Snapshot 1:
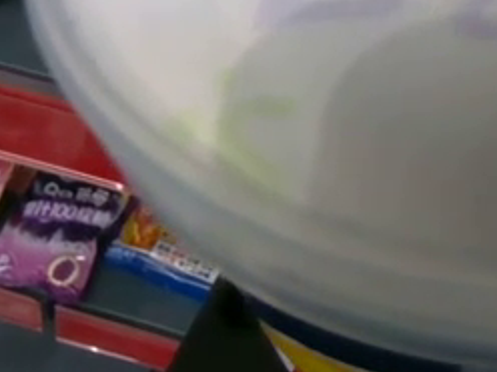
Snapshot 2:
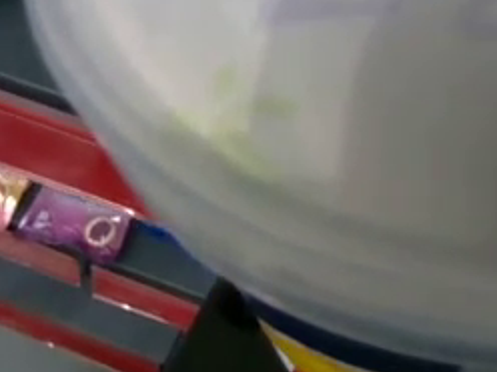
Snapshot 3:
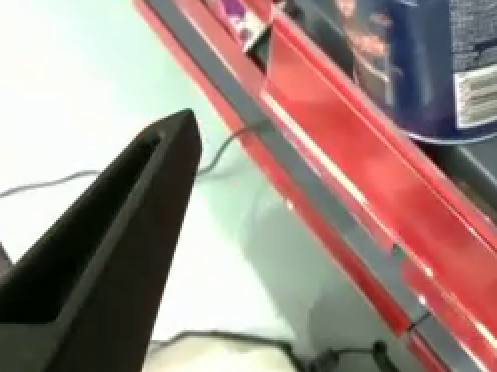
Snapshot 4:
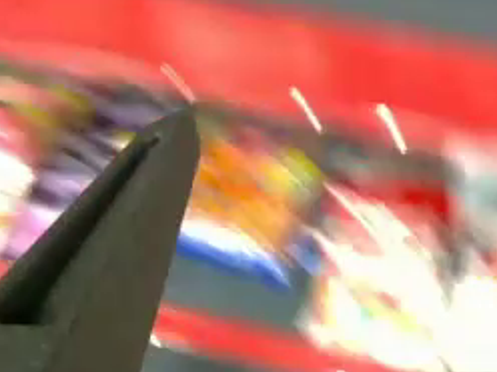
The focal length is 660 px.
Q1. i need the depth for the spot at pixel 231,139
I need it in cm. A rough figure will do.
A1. 71

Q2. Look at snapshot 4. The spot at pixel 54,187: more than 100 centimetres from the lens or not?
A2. no

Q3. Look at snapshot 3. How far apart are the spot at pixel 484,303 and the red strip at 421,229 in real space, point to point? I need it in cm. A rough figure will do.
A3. 3

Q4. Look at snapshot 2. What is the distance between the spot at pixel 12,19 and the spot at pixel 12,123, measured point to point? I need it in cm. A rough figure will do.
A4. 6

